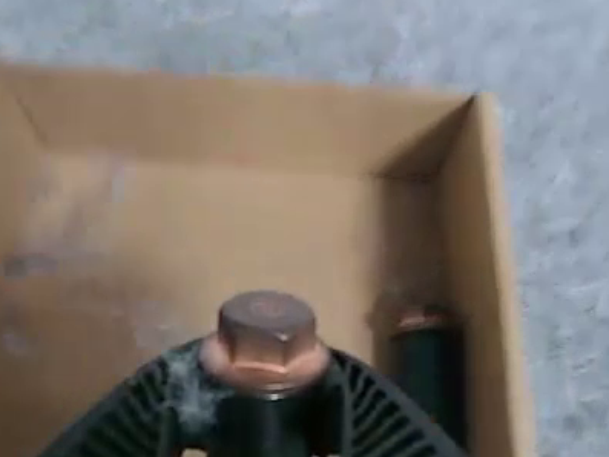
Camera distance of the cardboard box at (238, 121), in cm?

22.5 centimetres, roughly.

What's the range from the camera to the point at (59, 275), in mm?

226 millimetres or so.

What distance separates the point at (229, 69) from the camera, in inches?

That's 10.7 inches.

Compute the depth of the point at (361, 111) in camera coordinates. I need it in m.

0.217 metres from the camera.

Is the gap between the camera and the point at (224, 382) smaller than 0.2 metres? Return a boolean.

true

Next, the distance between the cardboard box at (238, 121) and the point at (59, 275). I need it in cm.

Around 7.7 centimetres.

